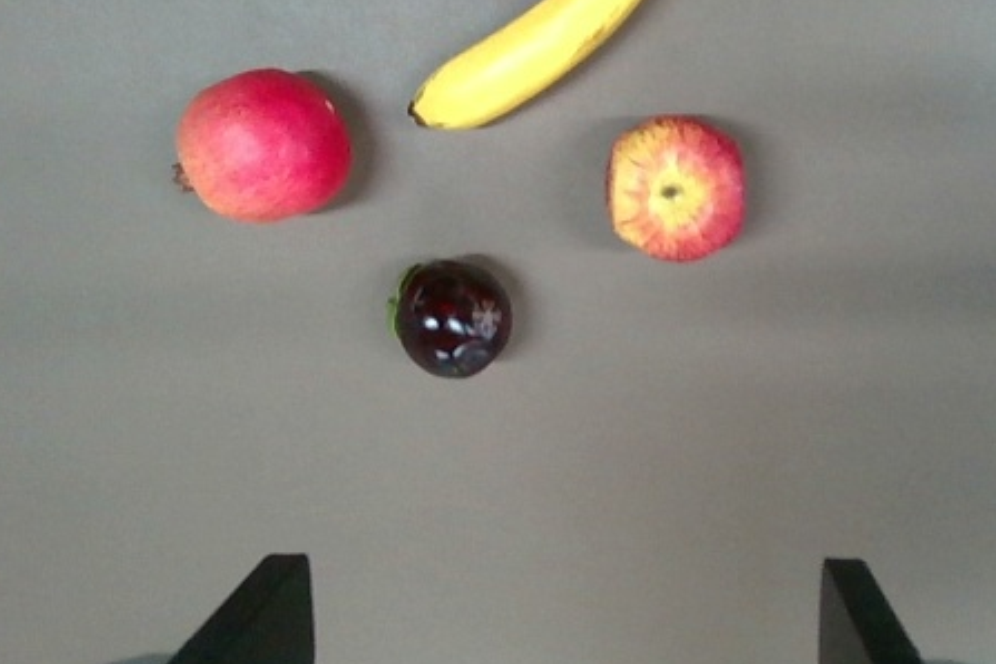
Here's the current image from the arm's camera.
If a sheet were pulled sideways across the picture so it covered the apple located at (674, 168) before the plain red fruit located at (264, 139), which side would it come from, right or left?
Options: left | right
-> right
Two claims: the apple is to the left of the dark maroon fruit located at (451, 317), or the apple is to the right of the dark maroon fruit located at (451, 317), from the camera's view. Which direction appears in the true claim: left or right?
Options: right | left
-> right
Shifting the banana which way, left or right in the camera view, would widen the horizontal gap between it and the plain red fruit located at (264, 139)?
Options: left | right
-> right
